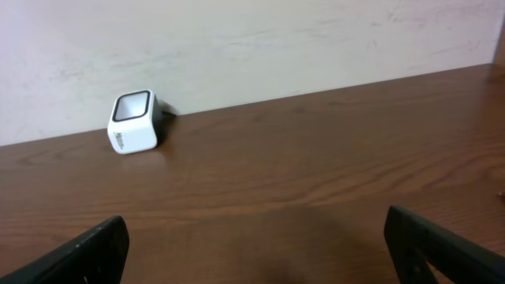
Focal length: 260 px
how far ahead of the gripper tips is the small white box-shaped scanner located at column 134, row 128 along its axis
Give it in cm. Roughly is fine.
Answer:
37cm
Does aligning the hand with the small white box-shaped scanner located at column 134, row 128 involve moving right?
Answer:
no
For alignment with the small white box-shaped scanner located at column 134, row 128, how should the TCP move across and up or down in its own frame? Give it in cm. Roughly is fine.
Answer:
22cm left, then 11cm down
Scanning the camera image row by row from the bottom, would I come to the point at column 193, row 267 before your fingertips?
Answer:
yes
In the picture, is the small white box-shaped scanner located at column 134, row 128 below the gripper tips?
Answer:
no
